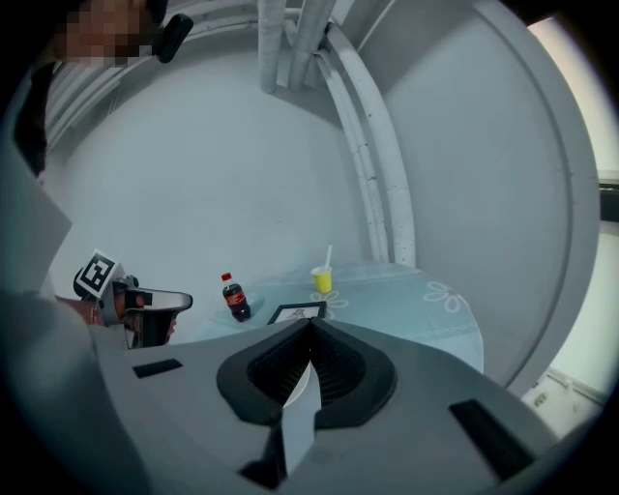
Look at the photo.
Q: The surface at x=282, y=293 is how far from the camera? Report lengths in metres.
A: ~0.564m
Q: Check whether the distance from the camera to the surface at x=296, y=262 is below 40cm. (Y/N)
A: N
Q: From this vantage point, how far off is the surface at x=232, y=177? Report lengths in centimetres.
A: ~78.5cm
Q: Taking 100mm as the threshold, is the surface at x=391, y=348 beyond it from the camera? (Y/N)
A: N
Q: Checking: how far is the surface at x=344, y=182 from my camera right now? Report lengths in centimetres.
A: ~93.0cm
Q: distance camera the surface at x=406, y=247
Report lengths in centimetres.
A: ~51.0cm
